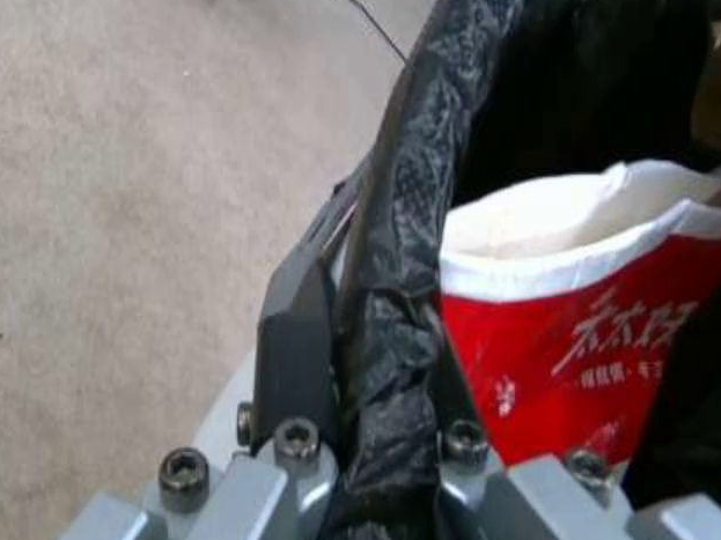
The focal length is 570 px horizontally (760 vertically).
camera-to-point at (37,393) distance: 23 inches
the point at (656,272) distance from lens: 6 inches
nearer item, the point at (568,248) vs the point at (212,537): The point at (212,537)
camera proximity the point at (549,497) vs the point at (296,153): The point at (549,497)
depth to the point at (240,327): 33 inches
